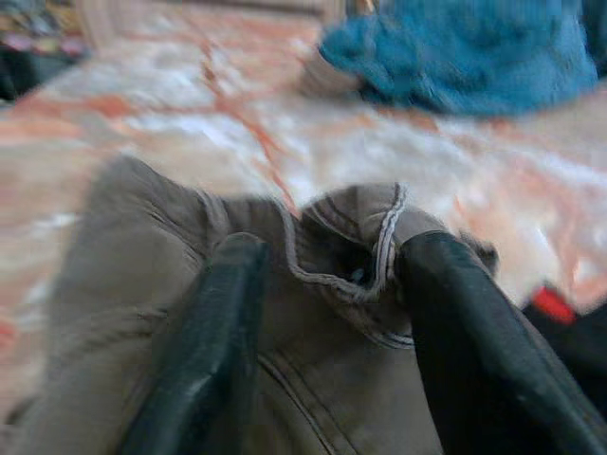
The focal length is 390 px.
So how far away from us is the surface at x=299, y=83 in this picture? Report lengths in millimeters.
463 millimeters
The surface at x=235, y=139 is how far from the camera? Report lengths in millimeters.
357 millimeters
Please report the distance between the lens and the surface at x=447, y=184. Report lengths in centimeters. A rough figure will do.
33 centimeters
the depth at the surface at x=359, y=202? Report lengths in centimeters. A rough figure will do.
11 centimeters
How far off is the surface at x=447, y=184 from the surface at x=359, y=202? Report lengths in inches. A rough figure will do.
10 inches
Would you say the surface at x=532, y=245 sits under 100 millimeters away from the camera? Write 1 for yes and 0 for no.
0
